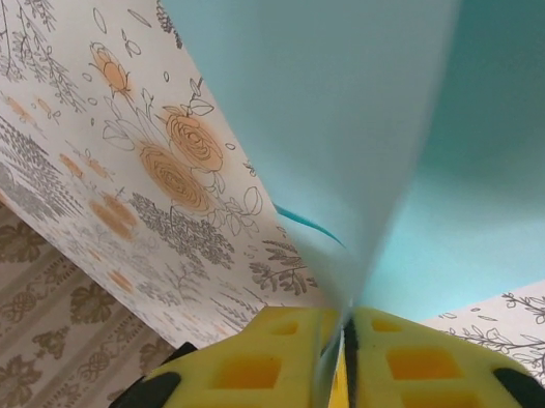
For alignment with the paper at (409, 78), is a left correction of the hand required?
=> No
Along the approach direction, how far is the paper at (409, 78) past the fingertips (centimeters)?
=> 1.3
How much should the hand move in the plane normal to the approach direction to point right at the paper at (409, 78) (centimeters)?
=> right 1.5; up 5.4
